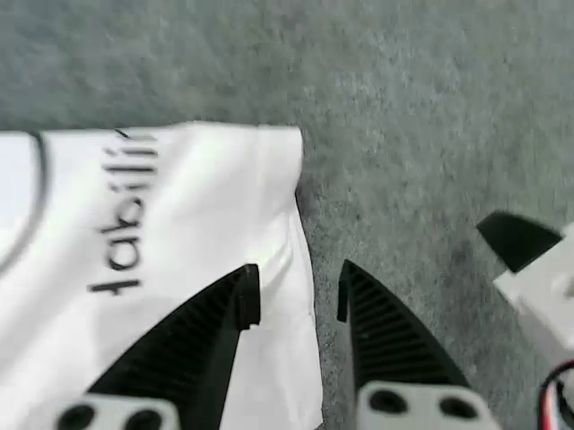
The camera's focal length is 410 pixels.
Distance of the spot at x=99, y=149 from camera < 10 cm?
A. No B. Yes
A
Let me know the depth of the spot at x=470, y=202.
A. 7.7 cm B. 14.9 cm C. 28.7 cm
C
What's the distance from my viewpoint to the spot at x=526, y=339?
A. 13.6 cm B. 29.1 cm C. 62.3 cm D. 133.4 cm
B
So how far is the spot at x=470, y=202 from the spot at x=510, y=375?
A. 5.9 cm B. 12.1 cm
B
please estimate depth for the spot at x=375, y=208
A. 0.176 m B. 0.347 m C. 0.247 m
C
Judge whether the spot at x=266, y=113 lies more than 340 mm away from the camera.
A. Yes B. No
B
